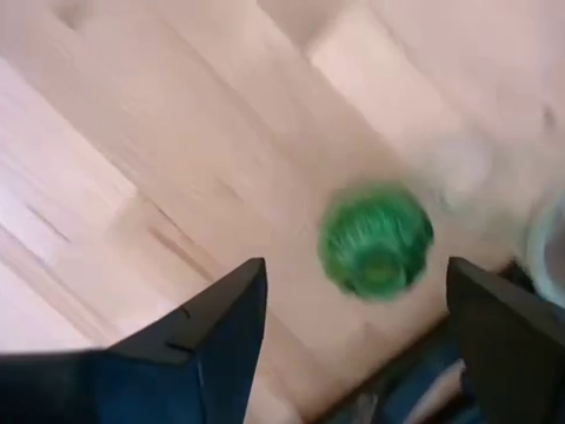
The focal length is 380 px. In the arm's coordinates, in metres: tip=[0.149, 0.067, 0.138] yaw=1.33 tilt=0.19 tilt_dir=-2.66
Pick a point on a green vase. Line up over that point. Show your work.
Green vase: at (378, 234)
Spot straight below the gripper: (369, 208)
Gap right in the image ~ 0.005 m
Gap up in the image ~ -0.011 m
Image right, in the arm's axes = (cos(yaw), sin(yaw)) = (cos(1.33), sin(1.33)) = (0.238, 0.971)
Image up, in the arm's axes = (-sin(yaw), cos(yaw)) = (-0.971, 0.238)
Move = gap right * image right + gap up * image up = 0.005 * (0.238, 0.971) + (-0.011) * (-0.971, 0.238) = (0.012, 0.002) m
Goal = tip + move = (0.149, 0.067) + (0.012, 0.002) = (0.161, 0.069) m
Length of the move = sqrt(0.012**2 + 0.002**2) = 0.012 m
Already lined up (within 0.02 m)? 0.012 < 0.02, so yes
